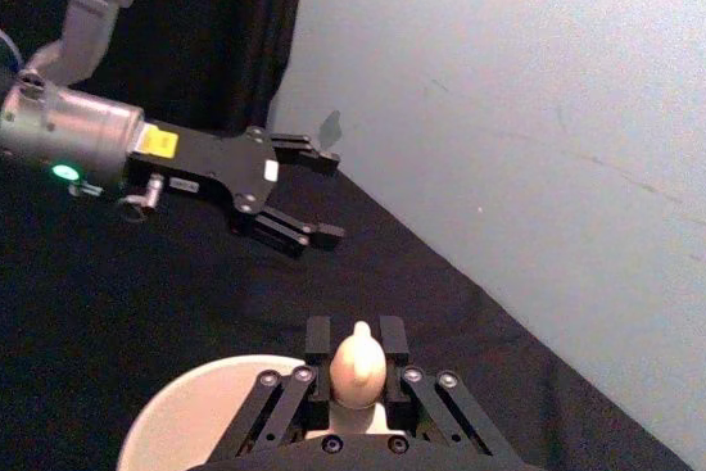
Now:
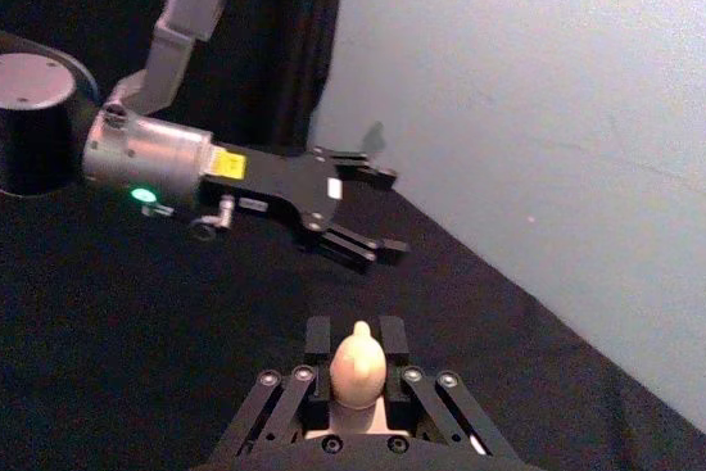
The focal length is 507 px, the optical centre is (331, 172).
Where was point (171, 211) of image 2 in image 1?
[99, 190]
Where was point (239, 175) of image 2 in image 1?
[169, 153]
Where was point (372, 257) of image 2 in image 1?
[306, 241]
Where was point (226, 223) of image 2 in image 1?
[153, 204]
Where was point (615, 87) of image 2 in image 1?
[563, 77]
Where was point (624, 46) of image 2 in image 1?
[573, 36]
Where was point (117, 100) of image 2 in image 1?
[33, 69]
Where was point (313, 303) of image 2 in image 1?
[254, 290]
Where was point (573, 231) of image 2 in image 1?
[519, 221]
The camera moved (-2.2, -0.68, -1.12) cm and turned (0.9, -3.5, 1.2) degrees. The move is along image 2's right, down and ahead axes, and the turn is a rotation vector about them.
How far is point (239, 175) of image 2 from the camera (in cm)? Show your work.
Match in image 1: (169, 153)
Lens distortion: small
Corrected for the turn = (169, 153) rotated by (-0.9, 3.5, -1.2) degrees = (202, 164)
Disparity in x = 202 - 239 = -37 px
Pixels from centre = 202 - 331 = -129 px
Depth = (focal length * move right - pixels from centre * move ahead) / disparity = (507 * (-2.2) - (-129) * (-1.12)) / (-37) = (-1115.4 - 144.48) / (-37) = -1259.88 / (-37) = 34.1 cm
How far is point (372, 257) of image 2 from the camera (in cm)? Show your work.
Match in image 1: (306, 241)
Lens distortion: small
Corrected for the turn = (306, 241) rotated by (-0.9, 3.5, -1.2) degrees = (339, 249)
Disparity in x = 339 - 372 = -33 px
Pixels from centre = 339 - 331 = 8 px
Depth = (focal length * move right - pixels from centre * move ahead) / disparity = (507 * (-2.2) - 8 * (-1.12)) / (-33) = (-1115.4 - (-8.96)) / (-33) = -1106.44 / (-33) = 33.5 cm
